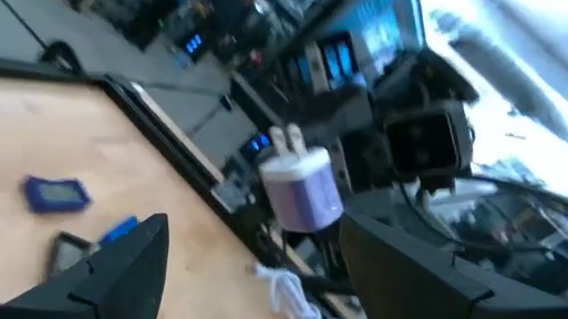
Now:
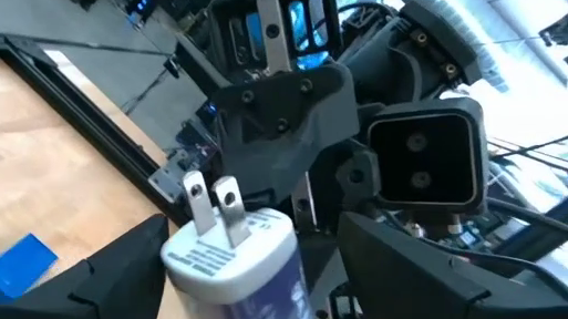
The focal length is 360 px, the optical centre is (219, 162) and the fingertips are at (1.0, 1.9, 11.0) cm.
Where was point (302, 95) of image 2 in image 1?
[335, 101]
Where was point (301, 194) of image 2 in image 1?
[339, 166]
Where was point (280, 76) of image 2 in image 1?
[322, 94]
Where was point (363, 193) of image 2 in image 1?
[381, 164]
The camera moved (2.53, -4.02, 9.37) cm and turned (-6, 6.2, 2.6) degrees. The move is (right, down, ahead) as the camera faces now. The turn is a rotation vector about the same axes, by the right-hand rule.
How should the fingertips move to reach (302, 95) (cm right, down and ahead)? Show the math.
Same point in image 1: (335, 101)
Lens distortion: small
Corrected for the turn = (335, 101) rotated by (6, -6.2, -2.6) degrees = (292, 59)
Parallax in y = 59 - 95 = -36 px
Pixels from centre = 59 - 162 = -103 px
Depth = (focal length × move down - pixels from centre × move ahead) / parallax = (360 × (-4.02) - (-103) × 9.37) / (-36) = (-1447.2 - (-965.11)) / (-36) = -482.09 / (-36) = 13.4 cm
Right of the camera = (x - centre x) × depth / focal length = (302 - 219) × 13.4 / 360 = 3.1 cm
Down from the camera = (y - centre y) × depth / focal length = (95 - 162) × 13.4 / 360 = -2.5 cm
Offset = (right, down, depth) - fingertips = (3.1, -2.5, 13.4) - (1.0, 1.9, 11.0) = (2.1, -4.4, 2.4) cm
If I closed now, would that point be between the fingertips? no
